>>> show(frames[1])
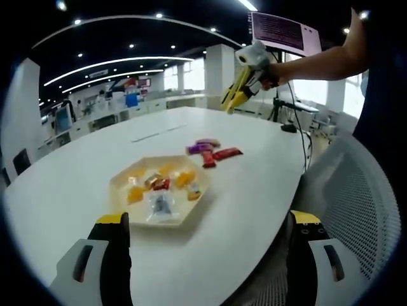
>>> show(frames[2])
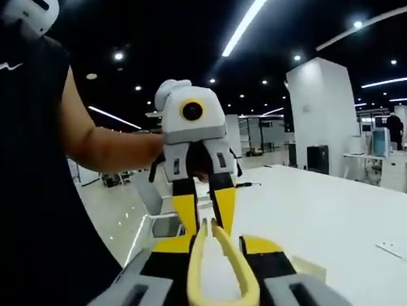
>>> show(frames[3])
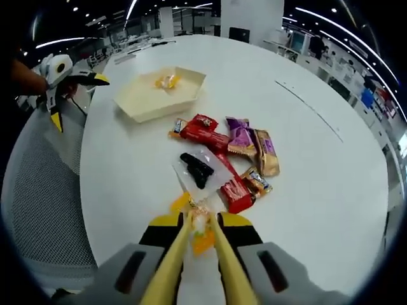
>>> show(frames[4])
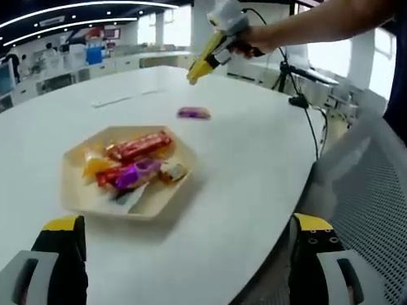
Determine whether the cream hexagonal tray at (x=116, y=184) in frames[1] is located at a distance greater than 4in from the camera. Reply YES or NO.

YES.

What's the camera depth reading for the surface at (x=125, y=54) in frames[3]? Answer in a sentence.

It's roughly 29.0in from the lens.

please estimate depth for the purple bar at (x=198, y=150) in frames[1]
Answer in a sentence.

The purple bar at (x=198, y=150) in frames[1] sits about 16.2in away.

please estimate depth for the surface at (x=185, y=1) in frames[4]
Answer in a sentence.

The surface at (x=185, y=1) in frames[4] sits about 148.9in away.

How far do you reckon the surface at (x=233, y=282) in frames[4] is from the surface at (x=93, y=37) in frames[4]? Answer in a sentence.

The distance is about 257.1in.

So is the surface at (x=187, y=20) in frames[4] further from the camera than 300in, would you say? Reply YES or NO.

NO.

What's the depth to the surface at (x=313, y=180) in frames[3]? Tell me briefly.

Maybe 6.4in.

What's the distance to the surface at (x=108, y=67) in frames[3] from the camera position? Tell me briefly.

Roughly 23.0in.

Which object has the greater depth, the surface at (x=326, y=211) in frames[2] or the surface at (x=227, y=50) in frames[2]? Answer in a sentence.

That would be the surface at (x=227, y=50) in frames[2].

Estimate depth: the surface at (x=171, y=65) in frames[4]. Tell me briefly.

110.9in or so.

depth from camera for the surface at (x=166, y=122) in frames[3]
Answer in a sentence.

The camera is 9.2in from the surface at (x=166, y=122) in frames[3].

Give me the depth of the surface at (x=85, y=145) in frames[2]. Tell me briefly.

11.6in, roughly.

